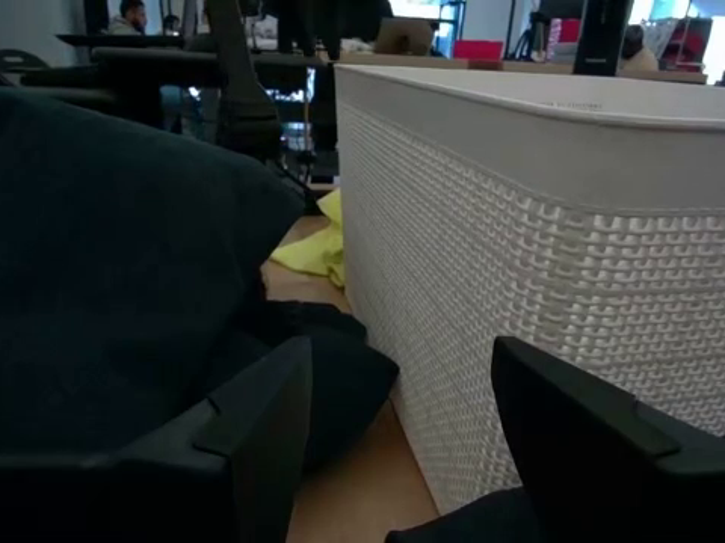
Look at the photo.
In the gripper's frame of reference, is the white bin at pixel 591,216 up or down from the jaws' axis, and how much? up by 0.9 inches
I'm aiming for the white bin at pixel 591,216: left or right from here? right
